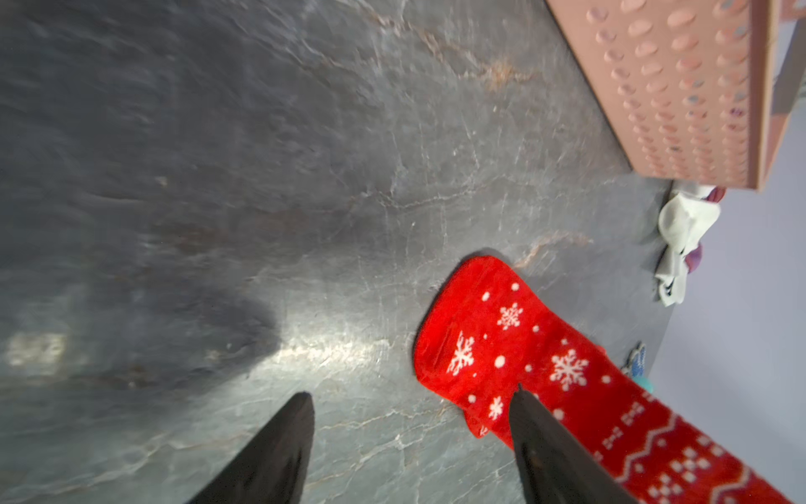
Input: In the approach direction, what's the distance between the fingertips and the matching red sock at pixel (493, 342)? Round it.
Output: Approx. 7 cm.
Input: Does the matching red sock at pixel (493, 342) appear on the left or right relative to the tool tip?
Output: Right.
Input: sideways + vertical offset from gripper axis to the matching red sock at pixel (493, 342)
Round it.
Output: Right: 5 cm, then down: 4 cm.
